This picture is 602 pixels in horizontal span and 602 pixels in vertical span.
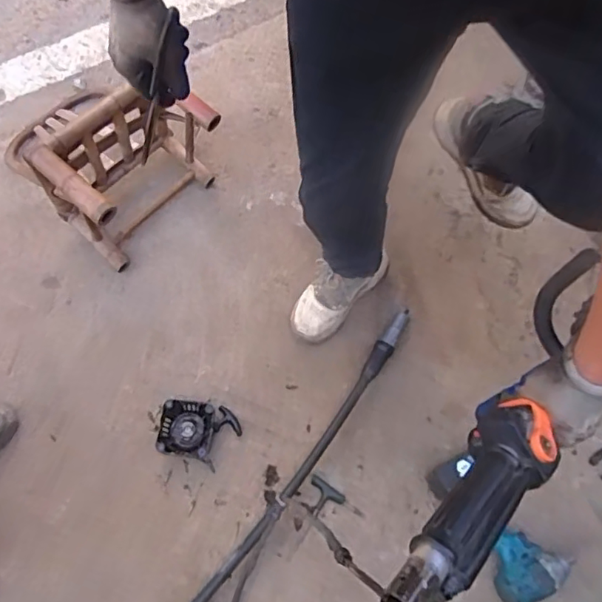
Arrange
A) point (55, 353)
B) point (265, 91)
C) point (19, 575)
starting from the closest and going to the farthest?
point (19, 575) < point (55, 353) < point (265, 91)

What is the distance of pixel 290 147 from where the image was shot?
137.0 cm

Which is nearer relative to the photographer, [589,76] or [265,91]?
[589,76]

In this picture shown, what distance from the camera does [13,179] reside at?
135.3 cm

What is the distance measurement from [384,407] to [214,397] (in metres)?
0.35

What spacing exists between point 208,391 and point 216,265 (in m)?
0.30

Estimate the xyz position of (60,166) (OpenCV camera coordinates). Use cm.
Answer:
(-48.0, -26.8, 101.0)

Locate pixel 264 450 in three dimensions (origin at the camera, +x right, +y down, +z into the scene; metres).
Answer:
(-0.080, 0.291, 1.087)

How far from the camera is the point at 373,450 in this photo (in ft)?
3.59

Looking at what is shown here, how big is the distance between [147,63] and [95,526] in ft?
2.84

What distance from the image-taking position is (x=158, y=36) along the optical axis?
535mm

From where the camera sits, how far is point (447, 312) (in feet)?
4.03

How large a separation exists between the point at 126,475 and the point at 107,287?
1.391ft

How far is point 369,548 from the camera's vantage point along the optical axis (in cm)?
101.2

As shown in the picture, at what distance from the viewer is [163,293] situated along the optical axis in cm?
122.5

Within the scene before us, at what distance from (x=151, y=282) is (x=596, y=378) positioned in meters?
0.96

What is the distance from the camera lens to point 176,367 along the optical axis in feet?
3.77

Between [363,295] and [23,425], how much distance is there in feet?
2.53

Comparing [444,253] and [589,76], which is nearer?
[589,76]

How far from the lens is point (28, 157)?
100.8 centimetres

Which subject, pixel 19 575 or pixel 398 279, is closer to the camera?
pixel 19 575

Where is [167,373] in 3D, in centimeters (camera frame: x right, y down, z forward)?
(-29.2, 15.0, 114.4)

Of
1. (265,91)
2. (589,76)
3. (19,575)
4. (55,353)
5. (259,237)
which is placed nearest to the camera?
(589,76)
